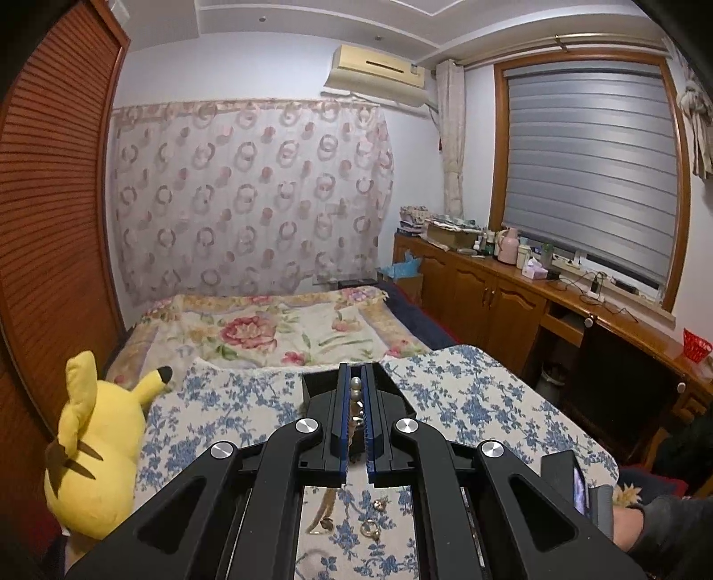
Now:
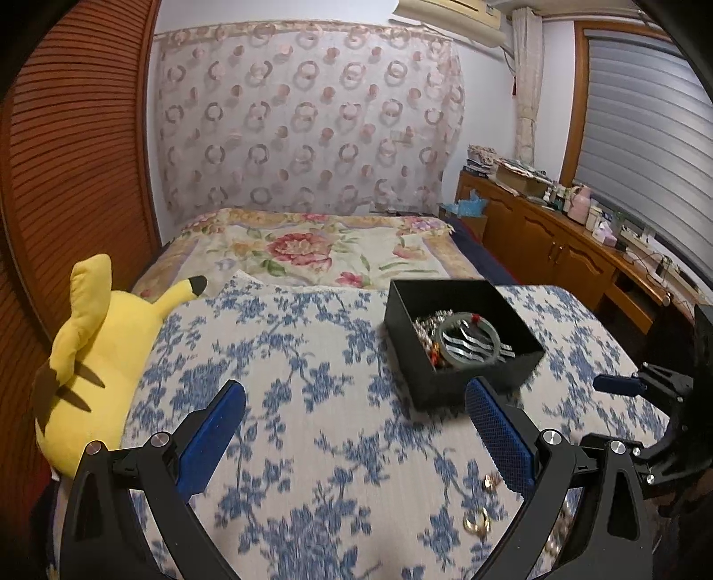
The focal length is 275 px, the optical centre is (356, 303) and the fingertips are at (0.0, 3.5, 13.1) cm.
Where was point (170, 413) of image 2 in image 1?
[166, 473]
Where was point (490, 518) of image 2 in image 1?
[381, 527]
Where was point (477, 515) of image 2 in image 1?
[371, 526]
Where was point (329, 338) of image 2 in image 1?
[265, 417]
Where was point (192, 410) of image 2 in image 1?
[181, 470]
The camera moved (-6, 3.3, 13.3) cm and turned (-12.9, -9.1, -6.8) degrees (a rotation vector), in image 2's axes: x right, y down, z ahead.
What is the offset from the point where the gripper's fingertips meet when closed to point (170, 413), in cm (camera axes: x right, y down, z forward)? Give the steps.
In image 1: (166, 473)
Lens distortion: too large to triangulate
Depth by eye ≈ 18.9 cm
Right of the camera ≈ -16.6 cm
Down from the camera ≈ 9.8 cm
From the fingertips = (right, down, depth) - fingertips = (-16.6, 9.8, 18.9) - (0.0, 3.5, 13.1) = (-16.6, 6.3, 5.8) cm
Is that point where the fingertips would close? no
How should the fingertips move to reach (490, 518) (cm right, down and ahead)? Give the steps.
In image 1: (381, 527)
Lens distortion: too large to triangulate
Depth by eye ≈ 14.2 cm
Right of the camera ≈ 10.3 cm
Down from the camera ≈ 16.4 cm
From the fingertips = (right, down, depth) - fingertips = (10.3, 16.4, 14.2) - (0.0, 3.5, 13.1) = (10.3, 12.9, 1.1) cm
Is that point where the fingertips would close? no
